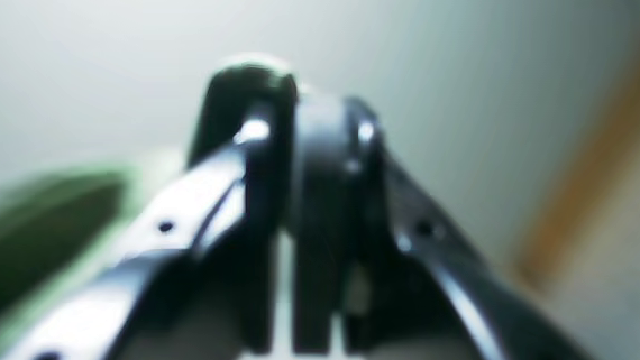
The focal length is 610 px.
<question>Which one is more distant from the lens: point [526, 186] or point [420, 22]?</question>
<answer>point [526, 186]</answer>
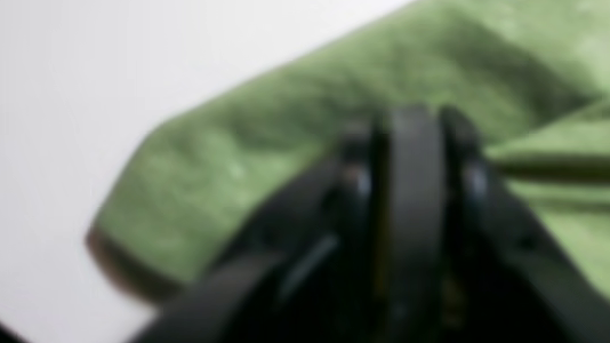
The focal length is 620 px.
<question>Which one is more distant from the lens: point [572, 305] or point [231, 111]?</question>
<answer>point [231, 111]</answer>
